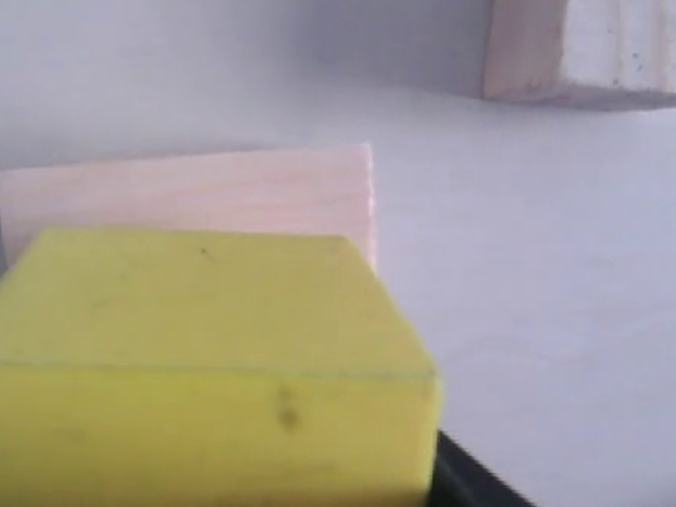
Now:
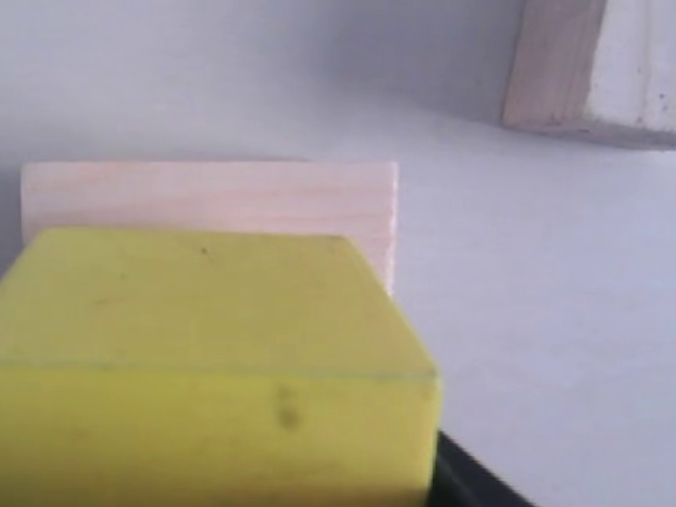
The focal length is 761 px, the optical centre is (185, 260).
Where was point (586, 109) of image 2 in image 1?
[561, 73]
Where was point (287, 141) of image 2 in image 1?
[267, 131]
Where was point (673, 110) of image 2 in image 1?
[649, 69]
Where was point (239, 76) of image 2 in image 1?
[214, 69]
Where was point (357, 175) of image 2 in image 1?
[330, 159]
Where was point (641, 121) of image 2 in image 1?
[617, 82]
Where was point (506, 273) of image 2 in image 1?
[497, 246]
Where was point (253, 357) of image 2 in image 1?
moved
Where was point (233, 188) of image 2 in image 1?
[207, 181]
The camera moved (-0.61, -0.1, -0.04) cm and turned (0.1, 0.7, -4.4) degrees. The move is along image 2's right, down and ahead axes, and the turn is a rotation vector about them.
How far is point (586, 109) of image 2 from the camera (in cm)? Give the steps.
Match in image 1: (561, 73)
Lens distortion: small
Corrected for the turn = (561, 73) rotated by (-0.1, -0.7, 4.4) degrees = (562, 104)
Parallax in x = 562 - 586 = -24 px
Pixels from centre = 562 - 185 = 377 px
Depth = (focal length * move right - pixels from centre * move ahead) / parallax = (761 * (-0.61) - 377 * (-0.04)) / (-24) = (-464.21 - (-15.08)) / (-24) = -449.13 / (-24) = 18.7 cm
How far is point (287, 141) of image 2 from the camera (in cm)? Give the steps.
Match in image 1: (267, 131)
Lens distortion: small
Corrected for the turn = (267, 131) rotated by (-0.1, -0.7, 4.4) degrees = (267, 139)
Parallax in x = 267 - 287 = -20 px
Pixels from centre = 267 - 185 = 82 px
Depth = (focal length * move right - pixels from centre * move ahead) / parallax = (761 * (-0.61) - 82 * (-0.04)) / (-20) = (-464.21 - (-3.28)) / (-20) = -460.93 / (-20) = 23.0 cm
